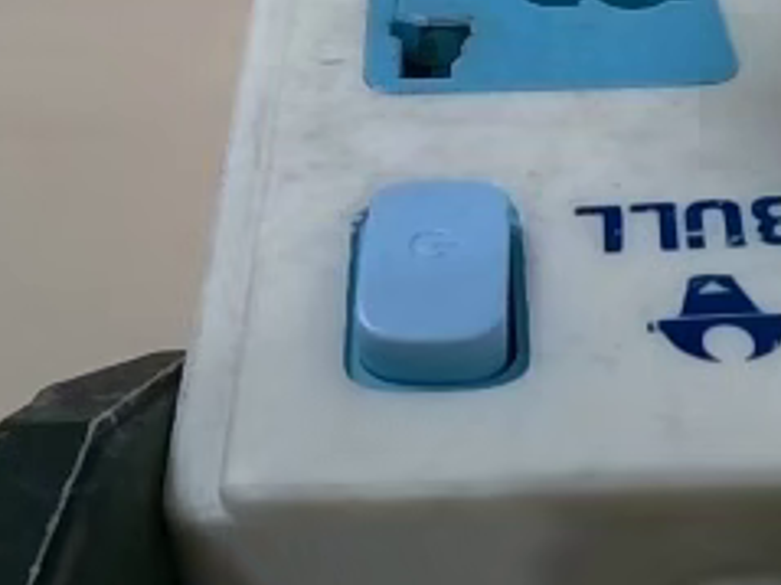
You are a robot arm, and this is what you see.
Looking at the power strip and the blue switch, the one that is larger in real life is the power strip.
In camera directions, the blue switch near (436, 256) must be moved to the power strip near (589, 387) by 0.4 inches to the right, 0.3 inches down and 0.1 inches back.
